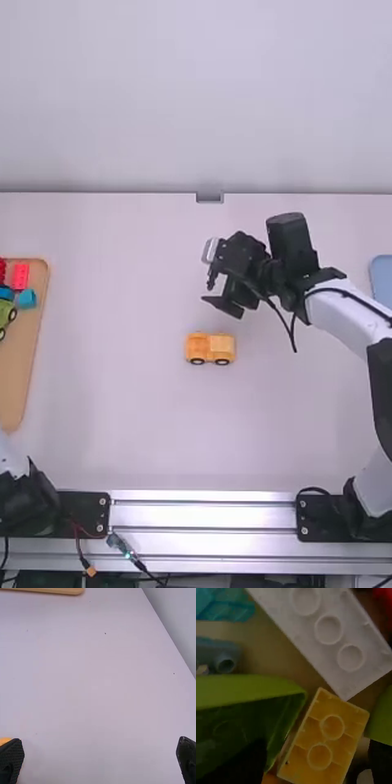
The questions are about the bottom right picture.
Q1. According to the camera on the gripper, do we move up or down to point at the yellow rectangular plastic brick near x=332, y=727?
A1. Up

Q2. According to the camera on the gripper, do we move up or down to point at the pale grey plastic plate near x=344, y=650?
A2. Up

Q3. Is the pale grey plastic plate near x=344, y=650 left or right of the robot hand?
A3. Right

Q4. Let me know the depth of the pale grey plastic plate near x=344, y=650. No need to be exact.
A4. 0.08 m

